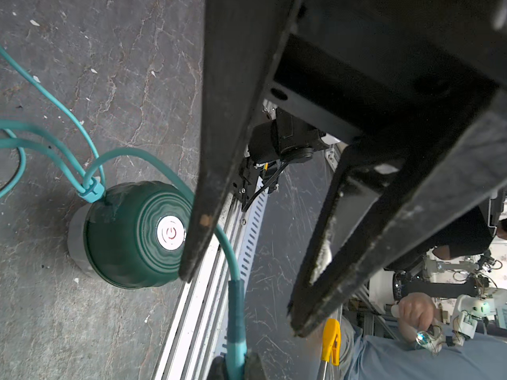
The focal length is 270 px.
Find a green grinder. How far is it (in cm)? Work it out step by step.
Position in the image: (127, 232)
Edge pixels: (116, 285), (137, 182)
Size in pixels = √((137 - 116)² + (285 - 182)²) = 105 px
Actual size ≈ 7.9 cm
Distance = focal length · actual size / size in pixels = 270 · 7.9 / 105 = 20.3 cm
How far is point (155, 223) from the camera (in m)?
0.202
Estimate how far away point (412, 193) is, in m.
0.064
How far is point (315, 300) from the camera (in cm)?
8.5
